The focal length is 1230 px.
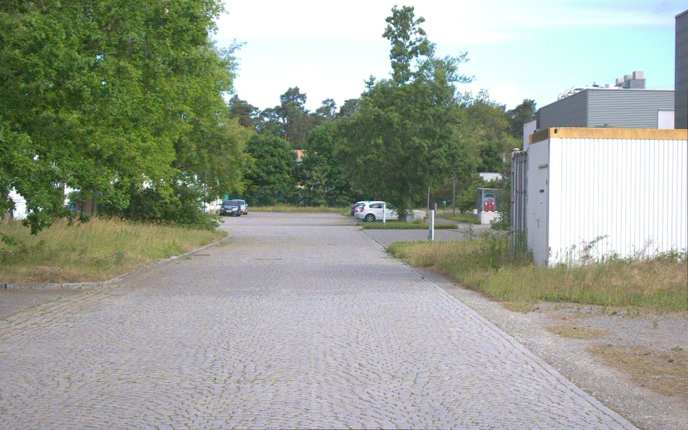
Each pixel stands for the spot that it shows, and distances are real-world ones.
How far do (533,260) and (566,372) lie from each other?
12.4m

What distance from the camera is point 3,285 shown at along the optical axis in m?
21.1

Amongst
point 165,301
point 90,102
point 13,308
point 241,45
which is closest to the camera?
point 13,308

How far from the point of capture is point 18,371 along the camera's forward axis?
36.0 feet

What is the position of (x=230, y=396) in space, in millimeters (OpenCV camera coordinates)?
(-883, 1458, 9714)

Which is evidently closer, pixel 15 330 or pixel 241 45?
pixel 15 330

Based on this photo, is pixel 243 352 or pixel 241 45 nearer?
pixel 243 352

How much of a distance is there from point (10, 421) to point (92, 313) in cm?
884

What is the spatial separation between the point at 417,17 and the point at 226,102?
126ft

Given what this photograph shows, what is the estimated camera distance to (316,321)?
1577 cm

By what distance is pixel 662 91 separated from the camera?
78695 millimetres

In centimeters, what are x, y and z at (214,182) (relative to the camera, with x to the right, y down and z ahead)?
(-510, -110, 4927)

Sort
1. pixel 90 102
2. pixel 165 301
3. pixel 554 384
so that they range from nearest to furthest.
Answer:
pixel 554 384 → pixel 165 301 → pixel 90 102

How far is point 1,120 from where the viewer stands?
1993 cm

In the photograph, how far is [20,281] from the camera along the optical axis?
2136 cm

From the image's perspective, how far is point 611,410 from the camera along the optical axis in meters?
9.14

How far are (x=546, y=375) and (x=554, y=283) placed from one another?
858 cm

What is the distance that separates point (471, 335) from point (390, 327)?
120 centimetres

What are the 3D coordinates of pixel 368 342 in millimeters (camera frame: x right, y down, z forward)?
(286, 1421, 13354)

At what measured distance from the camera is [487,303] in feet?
61.4

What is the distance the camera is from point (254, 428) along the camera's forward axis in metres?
8.37

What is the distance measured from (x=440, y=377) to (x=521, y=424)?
2272mm

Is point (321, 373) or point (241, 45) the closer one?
point (321, 373)
